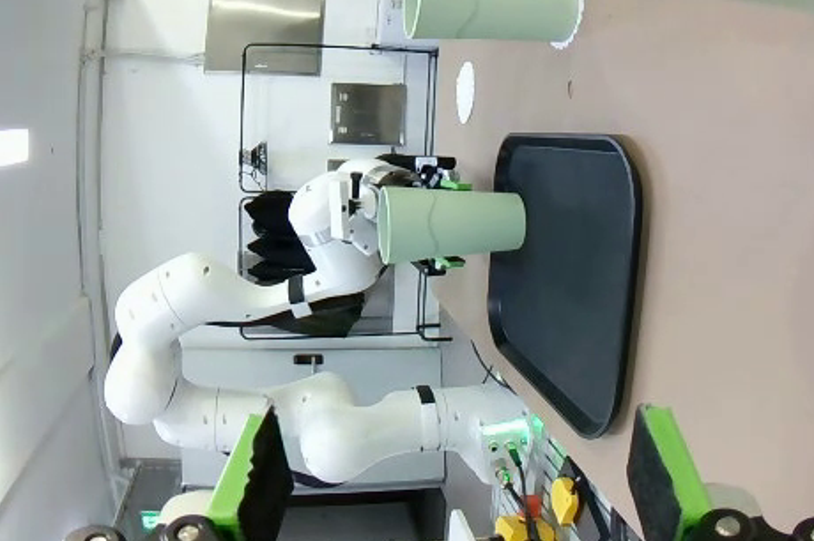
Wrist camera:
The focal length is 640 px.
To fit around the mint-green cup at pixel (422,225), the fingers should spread seventy-one millimetres.
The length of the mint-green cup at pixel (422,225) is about one hundred sixty-six millimetres.
